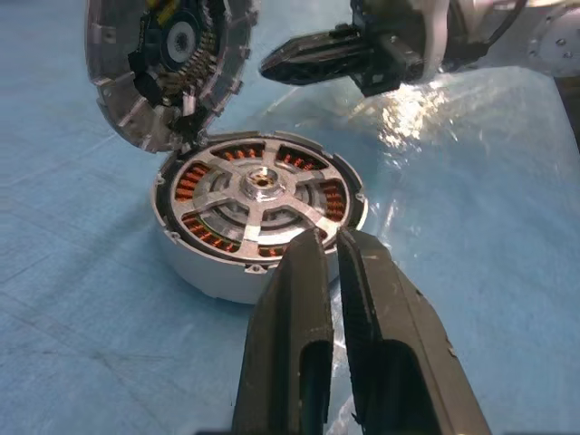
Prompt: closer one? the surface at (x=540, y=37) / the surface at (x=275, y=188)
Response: the surface at (x=275, y=188)

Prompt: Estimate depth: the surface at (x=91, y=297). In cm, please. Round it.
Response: 15 centimeters

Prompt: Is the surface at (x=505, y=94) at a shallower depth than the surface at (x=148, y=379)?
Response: nope

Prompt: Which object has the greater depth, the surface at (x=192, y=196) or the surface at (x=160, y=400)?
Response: the surface at (x=192, y=196)

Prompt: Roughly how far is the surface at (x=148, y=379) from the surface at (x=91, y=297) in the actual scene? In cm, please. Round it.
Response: 4 centimeters

